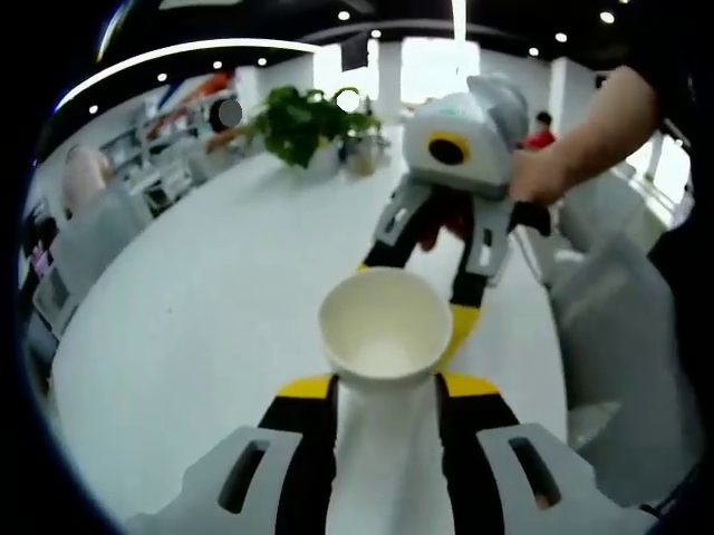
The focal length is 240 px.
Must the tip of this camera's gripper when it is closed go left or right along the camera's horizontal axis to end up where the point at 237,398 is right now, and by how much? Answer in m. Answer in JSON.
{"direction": "left", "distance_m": 0.160}

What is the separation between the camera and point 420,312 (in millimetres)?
144

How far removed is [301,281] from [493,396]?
310 mm

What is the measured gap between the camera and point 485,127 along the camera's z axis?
10.4cm

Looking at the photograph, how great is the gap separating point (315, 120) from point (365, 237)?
0.364m

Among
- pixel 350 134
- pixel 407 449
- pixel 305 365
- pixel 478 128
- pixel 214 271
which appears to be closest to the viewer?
pixel 478 128

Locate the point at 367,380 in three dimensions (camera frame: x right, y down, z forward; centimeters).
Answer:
(-0.7, 4.9, 10.2)

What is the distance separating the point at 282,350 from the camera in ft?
0.833

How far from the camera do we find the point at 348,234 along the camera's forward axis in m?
0.427

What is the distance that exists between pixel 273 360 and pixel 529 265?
1.368ft

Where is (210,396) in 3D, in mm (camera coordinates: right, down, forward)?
(-203, 144, 197)

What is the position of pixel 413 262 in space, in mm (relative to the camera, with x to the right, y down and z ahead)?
(49, -18, 368)

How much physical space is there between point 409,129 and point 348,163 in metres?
0.633

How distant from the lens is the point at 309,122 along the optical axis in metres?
0.487

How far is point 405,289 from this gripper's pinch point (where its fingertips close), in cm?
5.0

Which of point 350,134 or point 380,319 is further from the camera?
point 350,134

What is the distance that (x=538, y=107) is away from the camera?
10.555ft

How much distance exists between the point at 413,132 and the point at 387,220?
7.5 centimetres

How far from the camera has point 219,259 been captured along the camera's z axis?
38.5 centimetres

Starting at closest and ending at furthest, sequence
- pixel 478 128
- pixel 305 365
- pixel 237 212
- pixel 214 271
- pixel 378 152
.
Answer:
pixel 478 128 < pixel 305 365 < pixel 214 271 < pixel 237 212 < pixel 378 152

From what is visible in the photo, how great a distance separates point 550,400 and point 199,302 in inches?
20.30

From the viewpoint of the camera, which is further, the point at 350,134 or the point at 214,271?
the point at 350,134

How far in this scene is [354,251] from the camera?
38.9 centimetres

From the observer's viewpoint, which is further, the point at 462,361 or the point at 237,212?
the point at 237,212

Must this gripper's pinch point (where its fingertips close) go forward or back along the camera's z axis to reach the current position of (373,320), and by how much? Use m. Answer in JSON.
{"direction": "forward", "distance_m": 0.026}

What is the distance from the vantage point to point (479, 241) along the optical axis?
154 millimetres

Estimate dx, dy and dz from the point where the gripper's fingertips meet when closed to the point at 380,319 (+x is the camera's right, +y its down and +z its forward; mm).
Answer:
(2, -22, 27)
